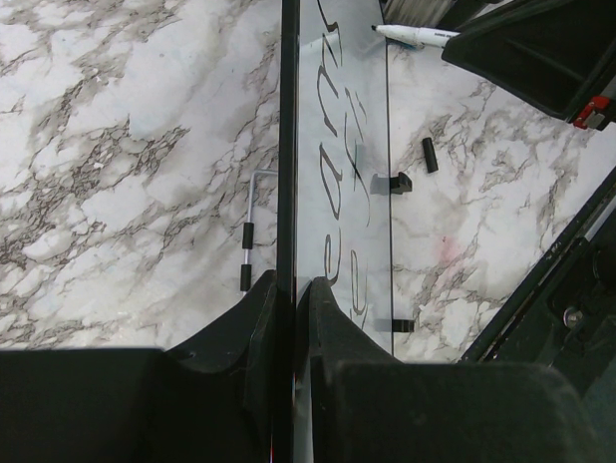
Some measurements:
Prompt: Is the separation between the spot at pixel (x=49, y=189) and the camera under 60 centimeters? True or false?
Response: True.

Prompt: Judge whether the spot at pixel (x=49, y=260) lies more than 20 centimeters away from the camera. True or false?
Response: True.

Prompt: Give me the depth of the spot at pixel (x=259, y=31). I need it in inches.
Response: 16.8

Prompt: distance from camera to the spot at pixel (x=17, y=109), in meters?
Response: 0.355

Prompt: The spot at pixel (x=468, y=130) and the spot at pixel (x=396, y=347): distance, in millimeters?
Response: 278

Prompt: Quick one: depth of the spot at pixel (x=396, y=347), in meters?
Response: 0.414

